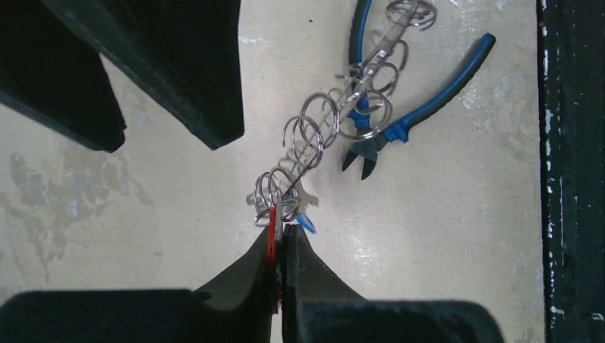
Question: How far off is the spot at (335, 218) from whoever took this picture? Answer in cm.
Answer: The range from the camera to the spot at (335, 218) is 30.7 centimeters.

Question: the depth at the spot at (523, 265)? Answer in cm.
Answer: From where the picture was taken, the spot at (523, 265) is about 28.6 centimeters away.

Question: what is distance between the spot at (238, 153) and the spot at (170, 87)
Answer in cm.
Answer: Going straight from the spot at (238, 153) to the spot at (170, 87) covers 24.7 centimeters.

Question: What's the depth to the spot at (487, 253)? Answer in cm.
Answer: From the viewpoint of this photo, the spot at (487, 253) is 28.9 centimeters away.

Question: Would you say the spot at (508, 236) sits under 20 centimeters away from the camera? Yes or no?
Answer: No

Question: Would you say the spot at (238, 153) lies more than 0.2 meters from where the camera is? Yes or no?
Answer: Yes

